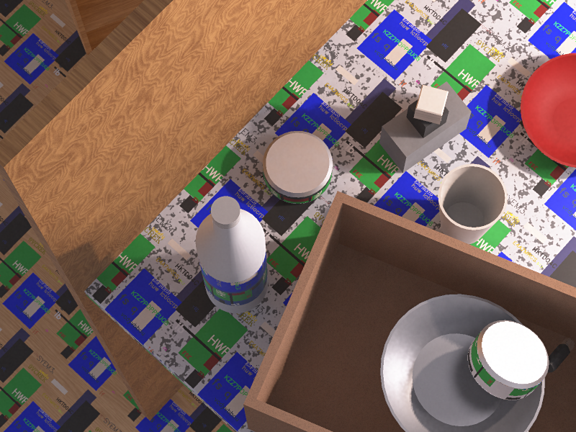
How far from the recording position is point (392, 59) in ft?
6.344

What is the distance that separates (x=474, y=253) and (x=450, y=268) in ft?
0.271

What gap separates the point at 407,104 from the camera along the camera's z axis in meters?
1.916

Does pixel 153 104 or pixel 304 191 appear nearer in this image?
pixel 153 104

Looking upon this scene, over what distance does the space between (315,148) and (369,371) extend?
27.7 centimetres

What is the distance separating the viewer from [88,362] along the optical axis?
2.777m

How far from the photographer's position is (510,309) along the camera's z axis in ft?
5.968

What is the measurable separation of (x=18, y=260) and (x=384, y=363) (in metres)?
1.294

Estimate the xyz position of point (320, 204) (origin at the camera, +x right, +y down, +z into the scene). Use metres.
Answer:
(0.040, -0.014, 1.879)

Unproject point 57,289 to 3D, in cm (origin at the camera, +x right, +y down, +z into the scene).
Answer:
(-42.3, 13.4, 281.6)

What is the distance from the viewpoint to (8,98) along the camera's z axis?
2.924 metres

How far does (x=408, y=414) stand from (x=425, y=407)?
1.06 inches

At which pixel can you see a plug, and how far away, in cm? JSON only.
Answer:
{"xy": [560, 354], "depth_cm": 172.1}

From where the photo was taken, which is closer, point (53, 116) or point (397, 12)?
point (53, 116)

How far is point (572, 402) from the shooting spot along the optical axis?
5.920ft

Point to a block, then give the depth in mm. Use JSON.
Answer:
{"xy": [410, 140], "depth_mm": 1838}

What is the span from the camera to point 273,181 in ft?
6.074

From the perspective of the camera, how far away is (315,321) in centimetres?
183.4

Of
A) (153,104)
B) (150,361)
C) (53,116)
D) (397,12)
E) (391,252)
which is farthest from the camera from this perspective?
(150,361)
